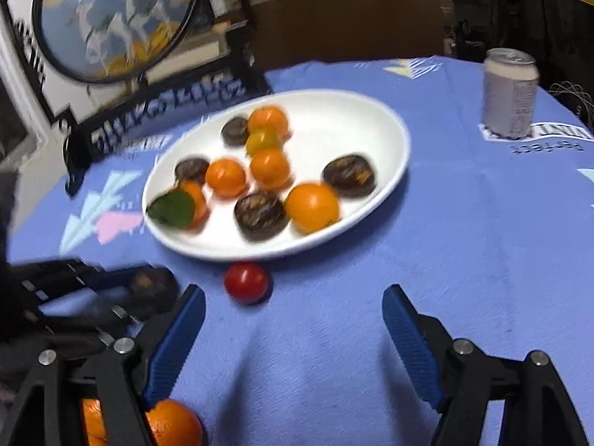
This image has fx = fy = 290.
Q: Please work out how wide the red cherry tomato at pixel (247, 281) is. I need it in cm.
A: 3.0
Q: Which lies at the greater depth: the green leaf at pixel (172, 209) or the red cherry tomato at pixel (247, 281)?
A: green leaf
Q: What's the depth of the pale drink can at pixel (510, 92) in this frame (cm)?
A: 21.2
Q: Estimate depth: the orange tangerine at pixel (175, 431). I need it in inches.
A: 4.2
